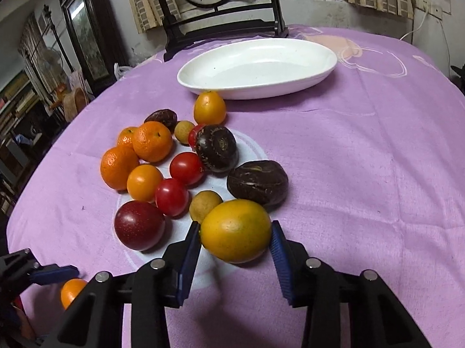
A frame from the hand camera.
Q1. With the photo rotated by two full turns, is the dark red plum to the right or left of the yellow-orange fruit near x=235, y=230?
A1. left

Q2. Would pulling the yellow-orange fruit near x=235, y=230 toward the dark red plum mean dragging it to the right in the image?
A2. no

Q3. If the purple cloth near x=383, y=175 were dragged vertically to the bottom of the photo, would the bottom-left quarter contain it?
A3. no

